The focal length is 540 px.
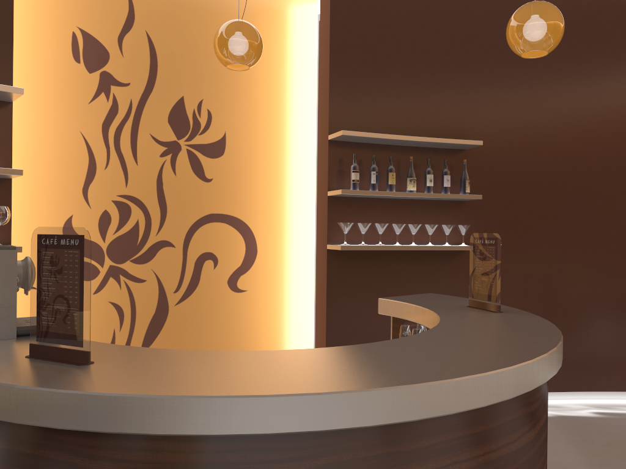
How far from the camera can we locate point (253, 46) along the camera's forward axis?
319 cm

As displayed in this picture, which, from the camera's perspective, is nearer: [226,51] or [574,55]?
[226,51]

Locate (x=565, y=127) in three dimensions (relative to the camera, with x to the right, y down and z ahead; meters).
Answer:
(2.26, -0.96, 4.85)

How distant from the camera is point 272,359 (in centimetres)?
172

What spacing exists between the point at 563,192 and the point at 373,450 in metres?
4.08

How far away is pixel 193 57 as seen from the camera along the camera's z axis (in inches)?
177

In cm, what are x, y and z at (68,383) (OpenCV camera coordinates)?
(-65, 39, 143)

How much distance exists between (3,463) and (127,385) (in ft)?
1.43

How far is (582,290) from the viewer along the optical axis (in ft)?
16.0

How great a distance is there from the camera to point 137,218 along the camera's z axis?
4287mm

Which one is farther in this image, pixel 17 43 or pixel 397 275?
pixel 397 275

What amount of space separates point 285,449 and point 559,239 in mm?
4159

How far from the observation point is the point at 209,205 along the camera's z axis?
4595 mm

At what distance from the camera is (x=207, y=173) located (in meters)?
4.58

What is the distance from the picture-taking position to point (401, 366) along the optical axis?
5.45 ft

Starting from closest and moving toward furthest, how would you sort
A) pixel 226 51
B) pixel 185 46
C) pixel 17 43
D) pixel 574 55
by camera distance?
pixel 226 51, pixel 17 43, pixel 185 46, pixel 574 55

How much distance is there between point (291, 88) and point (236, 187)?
1.07 metres

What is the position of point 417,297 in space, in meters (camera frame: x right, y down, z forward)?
(0.66, 0.40, 3.43)

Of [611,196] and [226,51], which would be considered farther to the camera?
[611,196]

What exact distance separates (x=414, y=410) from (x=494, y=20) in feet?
13.9

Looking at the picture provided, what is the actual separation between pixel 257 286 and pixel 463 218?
191 centimetres

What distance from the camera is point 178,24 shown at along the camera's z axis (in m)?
4.44

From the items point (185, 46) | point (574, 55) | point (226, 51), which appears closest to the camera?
point (226, 51)
